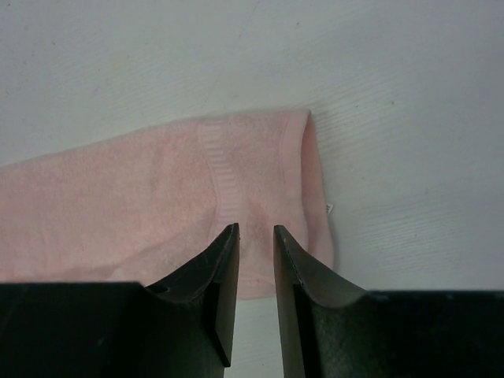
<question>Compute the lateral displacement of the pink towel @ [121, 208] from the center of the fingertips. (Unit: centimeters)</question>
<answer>13.3 centimeters left.</answer>
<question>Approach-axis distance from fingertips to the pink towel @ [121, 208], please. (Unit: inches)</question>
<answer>It's 4.0 inches.</answer>
